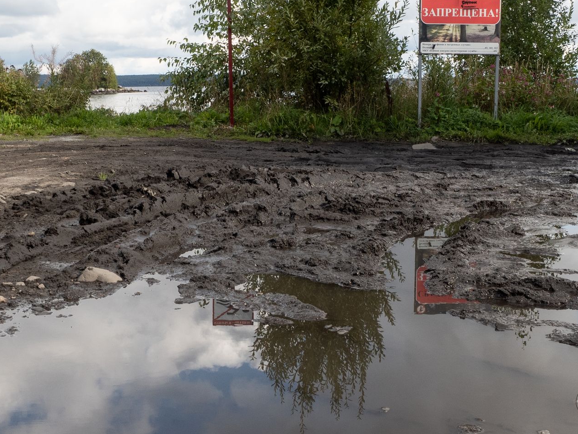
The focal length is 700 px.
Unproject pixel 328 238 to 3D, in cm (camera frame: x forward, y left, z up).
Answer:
(616, -35, -19)

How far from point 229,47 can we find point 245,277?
11.5 metres

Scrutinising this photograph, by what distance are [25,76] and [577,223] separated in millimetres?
15234

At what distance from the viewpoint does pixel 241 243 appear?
5.92 m

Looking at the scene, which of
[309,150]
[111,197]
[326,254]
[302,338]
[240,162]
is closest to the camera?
[302,338]

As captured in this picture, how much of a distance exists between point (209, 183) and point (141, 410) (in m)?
5.26

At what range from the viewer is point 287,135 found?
48.2ft

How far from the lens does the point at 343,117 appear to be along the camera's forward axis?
15.0 metres

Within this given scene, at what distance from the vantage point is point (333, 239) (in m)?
6.13

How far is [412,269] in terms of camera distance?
5350 millimetres

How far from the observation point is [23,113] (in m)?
17.3

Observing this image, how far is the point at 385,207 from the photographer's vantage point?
7446 mm

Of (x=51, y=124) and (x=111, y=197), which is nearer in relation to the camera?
(x=111, y=197)

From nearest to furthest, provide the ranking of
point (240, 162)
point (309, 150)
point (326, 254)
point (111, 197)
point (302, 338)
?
1. point (302, 338)
2. point (326, 254)
3. point (111, 197)
4. point (240, 162)
5. point (309, 150)

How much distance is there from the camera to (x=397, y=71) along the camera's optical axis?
16.2 metres

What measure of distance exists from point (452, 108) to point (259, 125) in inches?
170

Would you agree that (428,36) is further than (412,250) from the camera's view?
Yes

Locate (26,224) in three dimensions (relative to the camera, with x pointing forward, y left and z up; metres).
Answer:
(6.36, 2.39, -0.07)

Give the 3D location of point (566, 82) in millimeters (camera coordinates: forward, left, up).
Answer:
(17112, -6788, 3285)

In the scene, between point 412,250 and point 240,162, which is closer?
point 412,250

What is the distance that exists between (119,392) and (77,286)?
1728 millimetres

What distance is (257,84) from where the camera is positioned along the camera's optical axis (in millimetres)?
16943

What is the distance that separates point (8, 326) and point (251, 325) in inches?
56.2
